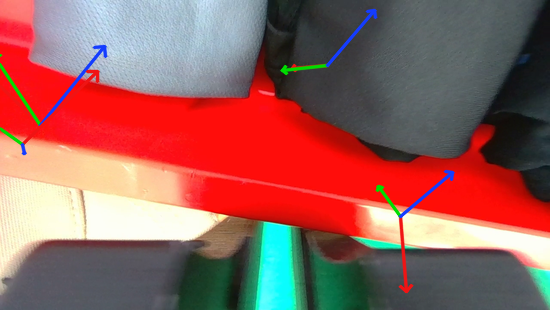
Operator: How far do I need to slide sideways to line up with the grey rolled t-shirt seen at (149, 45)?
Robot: left 1.7 inches
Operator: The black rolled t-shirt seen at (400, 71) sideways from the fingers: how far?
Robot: right 1.4 inches
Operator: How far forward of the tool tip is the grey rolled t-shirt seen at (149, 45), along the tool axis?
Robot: around 0.2 inches
